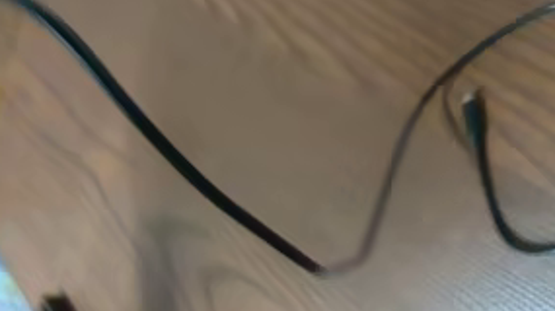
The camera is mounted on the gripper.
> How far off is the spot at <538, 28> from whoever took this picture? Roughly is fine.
37 cm
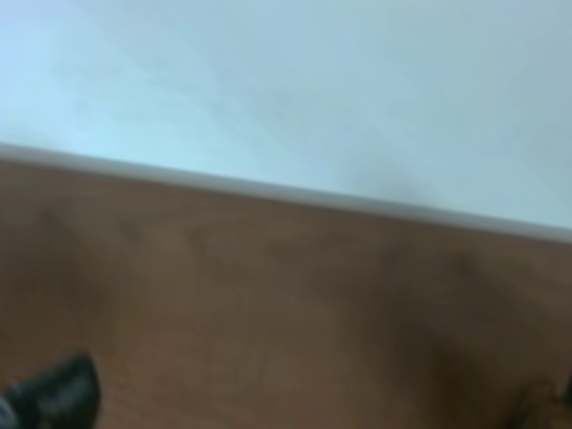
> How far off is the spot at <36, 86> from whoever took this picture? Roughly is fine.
62 cm
